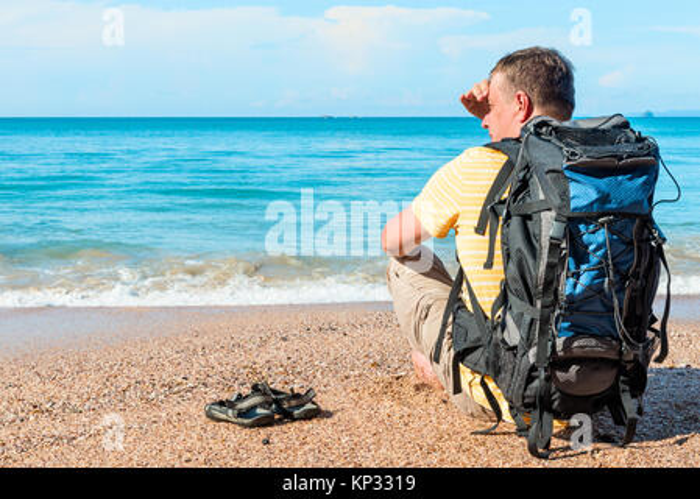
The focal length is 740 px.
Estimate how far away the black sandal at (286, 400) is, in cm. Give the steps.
Opposite edges: (251, 390), (315, 399)
Physical size: about 33.1 cm
Size in the image = sqrt((315 - 251)^2 + (399 - 390)^2) = 65 px
Distance = focal length * physical size / size in the image = 740 * 33.1 / 65 = 376.8 cm
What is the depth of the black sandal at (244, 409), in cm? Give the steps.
Opposite edges: (206, 416), (272, 405)
Physical size: about 34.0 cm
Size in the image = sqrt((272 - 206)^2 + (416 - 405)^2) = 67 px
Distance = focal length * physical size / size in the image = 740 * 34.0 / 67 = 375.5 cm
